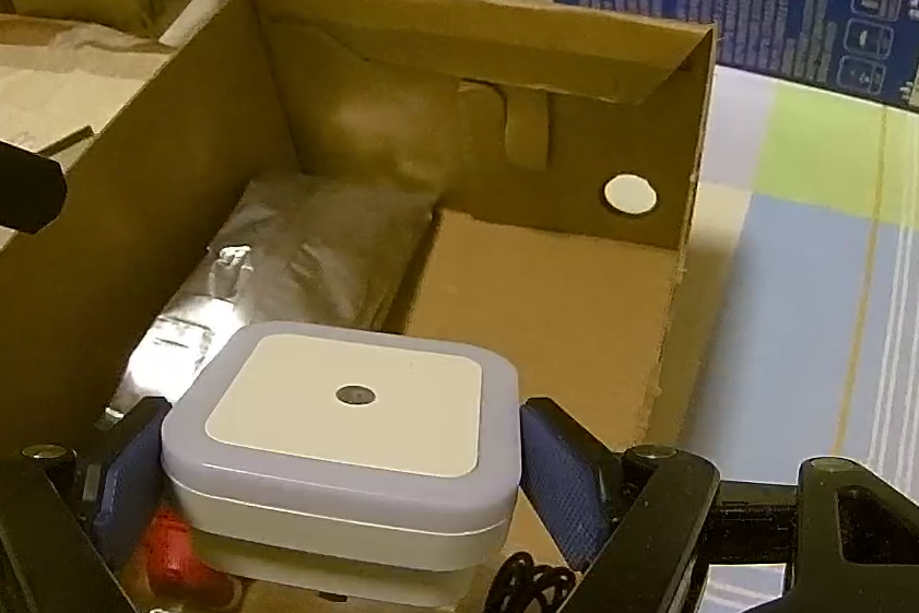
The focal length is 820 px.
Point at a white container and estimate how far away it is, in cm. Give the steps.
Location: (327, 460)
Endpoints: (162, 435), (518, 486)
Apparent size = √((518 - 162)² + (486 - 435)²) = 360 px
Physical size ≈ 4.9 cm
Depth = focal length · physical size / apparent size = 820 · 4.9 / 360 = 11.2 cm
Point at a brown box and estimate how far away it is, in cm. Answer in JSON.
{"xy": [509, 109], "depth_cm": 34.6}
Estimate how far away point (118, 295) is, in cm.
31.9
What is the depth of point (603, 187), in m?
0.36
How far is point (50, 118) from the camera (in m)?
0.99
